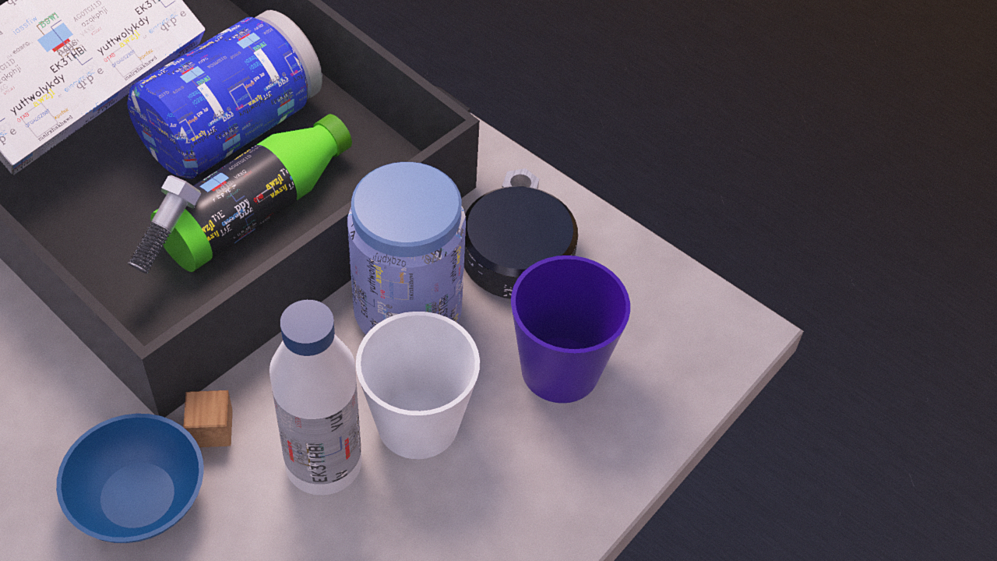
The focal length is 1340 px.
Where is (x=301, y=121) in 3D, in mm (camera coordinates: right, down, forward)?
(-156, -126, 1062)

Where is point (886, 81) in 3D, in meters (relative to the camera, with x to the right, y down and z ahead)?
(0.718, -0.369, 2.477)

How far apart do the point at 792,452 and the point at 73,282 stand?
135.8 cm

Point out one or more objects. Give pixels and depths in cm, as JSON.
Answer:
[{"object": "bowl", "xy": [130, 478], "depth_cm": 86.7}, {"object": "jar", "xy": [406, 244], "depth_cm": 84.5}]

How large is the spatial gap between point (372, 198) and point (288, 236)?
0.150 metres

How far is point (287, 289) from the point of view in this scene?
0.918m

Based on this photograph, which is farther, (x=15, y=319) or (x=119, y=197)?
(x=119, y=197)

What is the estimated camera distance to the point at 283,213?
1006 mm

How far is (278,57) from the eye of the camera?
100.2 cm

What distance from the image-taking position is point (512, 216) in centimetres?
97.3

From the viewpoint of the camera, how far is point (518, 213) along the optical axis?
97.5 cm

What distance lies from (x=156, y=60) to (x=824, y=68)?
1750mm

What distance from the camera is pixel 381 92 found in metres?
1.042

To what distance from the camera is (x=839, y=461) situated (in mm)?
1990

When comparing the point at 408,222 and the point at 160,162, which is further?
the point at 160,162

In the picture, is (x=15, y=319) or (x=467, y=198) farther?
(x=467, y=198)

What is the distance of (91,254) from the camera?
3.197 ft

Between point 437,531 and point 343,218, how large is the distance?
0.221 meters
